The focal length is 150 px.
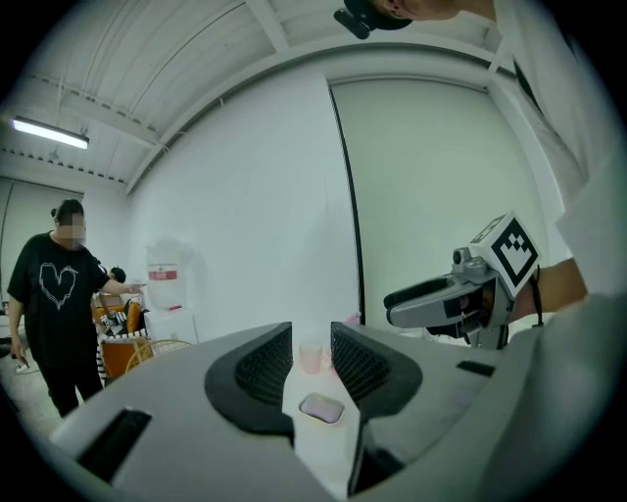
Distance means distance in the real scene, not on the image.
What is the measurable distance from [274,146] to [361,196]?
57.1 cm

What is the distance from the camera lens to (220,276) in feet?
2.568

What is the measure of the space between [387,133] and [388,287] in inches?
36.04

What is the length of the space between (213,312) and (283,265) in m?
0.604

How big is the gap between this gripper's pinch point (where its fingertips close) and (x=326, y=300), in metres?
0.520

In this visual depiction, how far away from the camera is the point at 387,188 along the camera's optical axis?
0.714 metres

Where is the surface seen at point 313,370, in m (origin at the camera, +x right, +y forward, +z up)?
(0.002, 0.416, -0.400)

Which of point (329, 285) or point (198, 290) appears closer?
point (329, 285)

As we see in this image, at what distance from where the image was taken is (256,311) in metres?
0.700

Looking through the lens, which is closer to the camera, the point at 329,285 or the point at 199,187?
the point at 329,285

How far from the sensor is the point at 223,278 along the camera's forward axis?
0.775 meters

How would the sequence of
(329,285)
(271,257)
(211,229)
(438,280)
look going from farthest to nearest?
(211,229) → (271,257) → (329,285) → (438,280)

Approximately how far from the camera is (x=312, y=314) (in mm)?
617

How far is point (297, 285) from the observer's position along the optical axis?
645mm

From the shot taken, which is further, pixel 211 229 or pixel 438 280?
pixel 211 229

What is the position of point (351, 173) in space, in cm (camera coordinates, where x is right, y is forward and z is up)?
(21.3, 76.7, 43.8)

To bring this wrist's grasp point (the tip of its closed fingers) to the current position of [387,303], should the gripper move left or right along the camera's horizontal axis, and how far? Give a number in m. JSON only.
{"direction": "right", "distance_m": 0.103}

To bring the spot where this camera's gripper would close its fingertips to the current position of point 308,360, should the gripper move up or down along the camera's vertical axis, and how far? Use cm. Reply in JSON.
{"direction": "down", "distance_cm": 30.3}

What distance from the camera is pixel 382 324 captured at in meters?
0.676

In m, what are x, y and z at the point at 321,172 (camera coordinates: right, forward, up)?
(0.039, 0.647, 0.369)

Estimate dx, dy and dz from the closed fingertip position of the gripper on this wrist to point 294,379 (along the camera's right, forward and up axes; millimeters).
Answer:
(-68, 271, -359)

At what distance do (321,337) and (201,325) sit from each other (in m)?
0.860

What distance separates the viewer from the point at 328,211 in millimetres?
627

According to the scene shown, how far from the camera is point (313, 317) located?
2.015 feet

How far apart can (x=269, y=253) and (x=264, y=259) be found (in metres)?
0.044

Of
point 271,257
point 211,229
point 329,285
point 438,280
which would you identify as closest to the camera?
point 438,280

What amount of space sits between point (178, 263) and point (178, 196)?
66.5 cm
